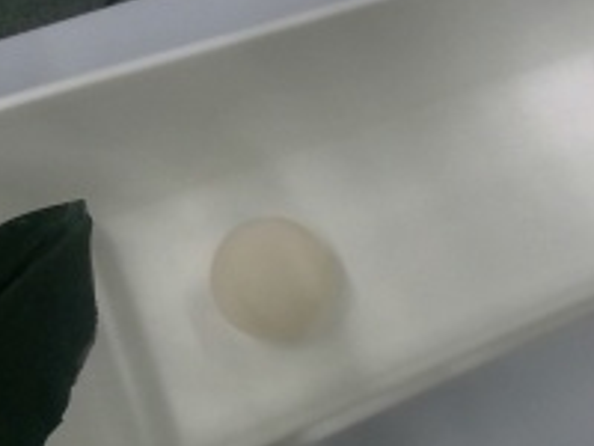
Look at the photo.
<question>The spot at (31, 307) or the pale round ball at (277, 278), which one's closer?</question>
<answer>the spot at (31, 307)</answer>
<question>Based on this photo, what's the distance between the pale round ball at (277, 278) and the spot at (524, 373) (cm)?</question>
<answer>9.6 cm</answer>
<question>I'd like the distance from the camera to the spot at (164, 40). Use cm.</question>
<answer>27.2 cm</answer>
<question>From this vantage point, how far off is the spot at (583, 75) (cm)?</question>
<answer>26.7 cm</answer>
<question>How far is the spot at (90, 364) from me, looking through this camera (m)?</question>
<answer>0.215 m</answer>
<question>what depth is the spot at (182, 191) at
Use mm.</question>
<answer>237 mm</answer>
